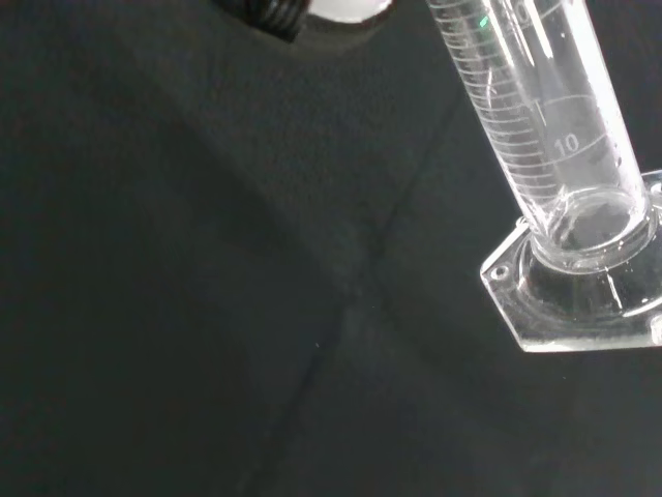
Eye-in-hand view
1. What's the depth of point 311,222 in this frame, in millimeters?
310 millimeters
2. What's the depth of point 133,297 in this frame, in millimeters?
247 millimeters
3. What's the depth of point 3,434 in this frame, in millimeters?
214 millimeters
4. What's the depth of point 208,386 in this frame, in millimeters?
266 millimeters
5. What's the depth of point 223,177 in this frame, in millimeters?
277 millimeters
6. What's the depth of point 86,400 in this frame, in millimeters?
233 millimeters
